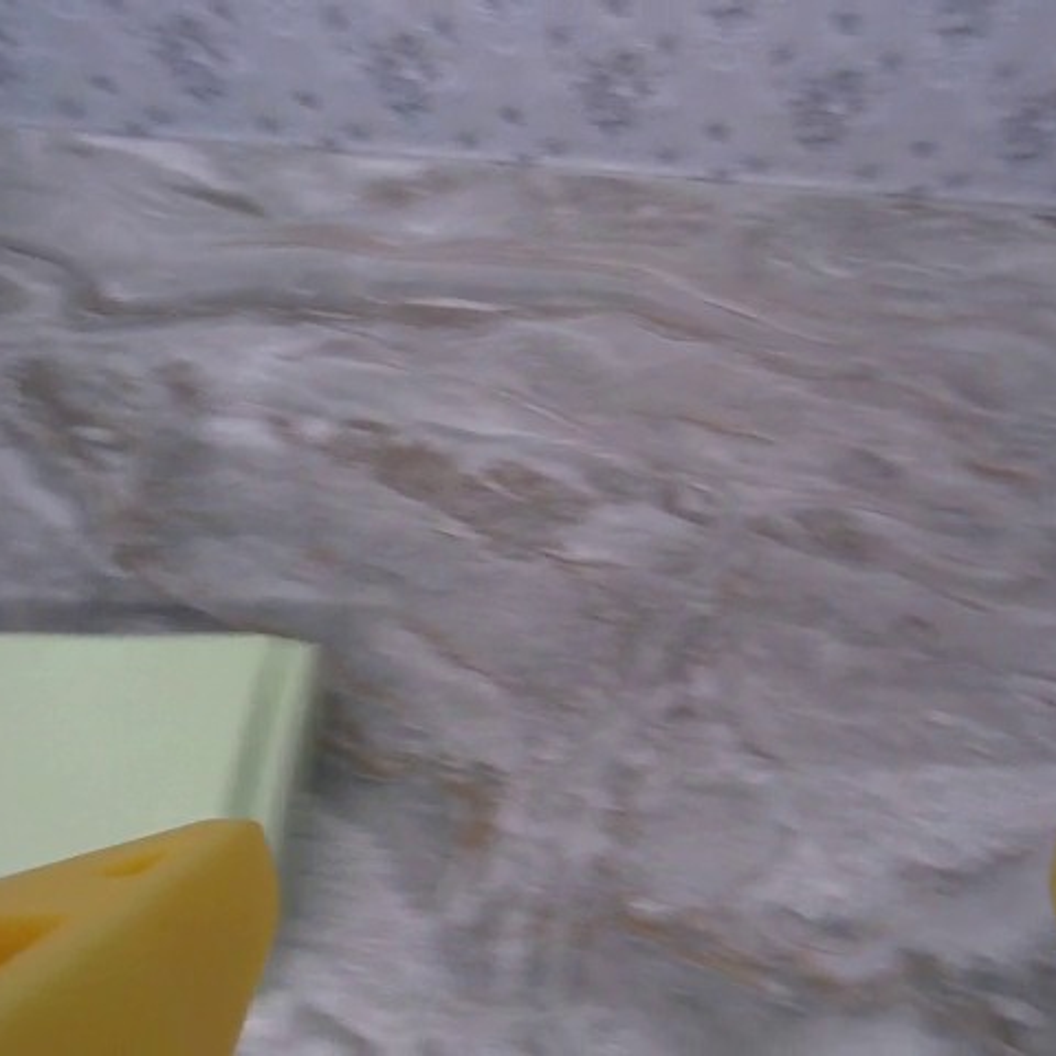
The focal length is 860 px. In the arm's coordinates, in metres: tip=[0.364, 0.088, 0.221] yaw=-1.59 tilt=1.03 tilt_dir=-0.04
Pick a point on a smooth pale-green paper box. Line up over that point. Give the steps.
Smooth pale-green paper box: pixel (91, 742)
Going straight down, the gripper lands at: (646, 1015)
Error right in the picture ≈ -0.169 m
Error up in the picture ≈ 0.072 m
Picture right, in the arm's axes = (cos(yaw), sin(yaw)) = (cos(-1.59), sin(-1.59)) = (-0.019, -1.000)
Picture up, in the arm's axes = (-sin(yaw), cos(yaw)) = (1.000, -0.019)
Move = error right × picture right + error up × picture up = -0.169 × (-0.019, -1.000) + 0.072 × (1.000, -0.019) = (0.075, 0.168) m
Goal = tip + move = (0.364, 0.088) + (0.075, 0.168) = (0.439, 0.256) m
Length of the move = √(0.075² + 0.168²) = 0.184 m
Lined up already (within 0.02 m)? 0.184 ≥ 0.02, so no
